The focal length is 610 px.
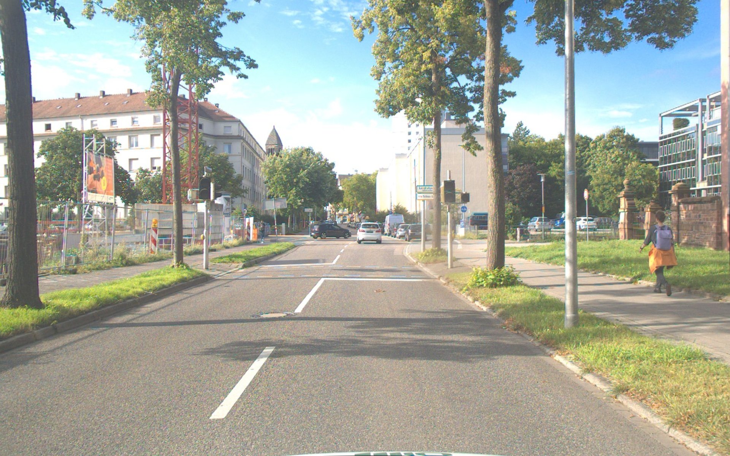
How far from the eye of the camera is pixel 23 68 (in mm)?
9784

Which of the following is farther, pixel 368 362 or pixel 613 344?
pixel 613 344

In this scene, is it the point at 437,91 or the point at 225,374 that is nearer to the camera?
the point at 225,374

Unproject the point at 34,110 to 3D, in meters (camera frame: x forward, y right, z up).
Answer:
(9.88, -5.42, 1.76)

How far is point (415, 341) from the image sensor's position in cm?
843

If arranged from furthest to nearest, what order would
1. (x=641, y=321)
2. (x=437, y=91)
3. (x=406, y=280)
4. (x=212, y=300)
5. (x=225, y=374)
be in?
(x=437, y=91), (x=406, y=280), (x=212, y=300), (x=641, y=321), (x=225, y=374)

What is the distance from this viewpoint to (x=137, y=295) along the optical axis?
1312 centimetres

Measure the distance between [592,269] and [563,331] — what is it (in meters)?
10.1

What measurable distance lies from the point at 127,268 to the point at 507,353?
17.2 metres

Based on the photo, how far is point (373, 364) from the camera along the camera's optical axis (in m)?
6.99

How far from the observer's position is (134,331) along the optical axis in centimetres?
957

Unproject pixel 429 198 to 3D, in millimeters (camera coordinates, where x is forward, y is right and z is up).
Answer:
(31531, 3005, 1251)

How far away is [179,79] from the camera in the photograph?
59.8 feet

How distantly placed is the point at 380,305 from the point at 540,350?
15.9ft

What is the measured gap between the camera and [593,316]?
9620 mm

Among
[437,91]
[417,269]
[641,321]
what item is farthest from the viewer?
[437,91]

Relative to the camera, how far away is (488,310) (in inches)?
456

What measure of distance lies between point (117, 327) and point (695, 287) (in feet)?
35.8

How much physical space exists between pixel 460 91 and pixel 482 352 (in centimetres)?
2018

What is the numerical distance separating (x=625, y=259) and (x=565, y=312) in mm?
10777

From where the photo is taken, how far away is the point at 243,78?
49.5 feet

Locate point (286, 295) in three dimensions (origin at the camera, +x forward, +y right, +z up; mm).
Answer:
(14347, -1984, -1578)

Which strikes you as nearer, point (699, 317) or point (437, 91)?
point (699, 317)
